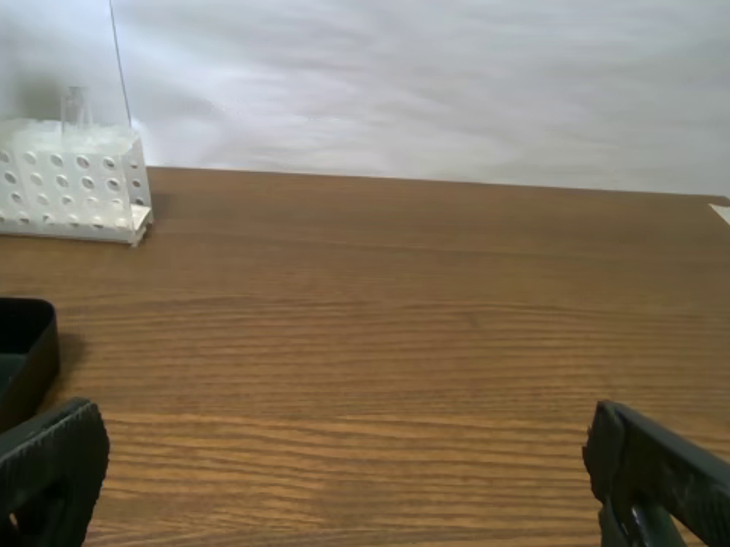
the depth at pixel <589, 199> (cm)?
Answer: 63.8cm.
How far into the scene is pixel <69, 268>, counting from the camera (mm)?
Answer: 415mm.
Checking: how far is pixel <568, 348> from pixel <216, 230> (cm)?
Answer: 33.5cm.
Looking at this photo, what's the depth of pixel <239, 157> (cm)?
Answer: 60.1cm.
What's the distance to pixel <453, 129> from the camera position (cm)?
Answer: 60.4cm.
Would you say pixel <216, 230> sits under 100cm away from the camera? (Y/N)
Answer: Y.
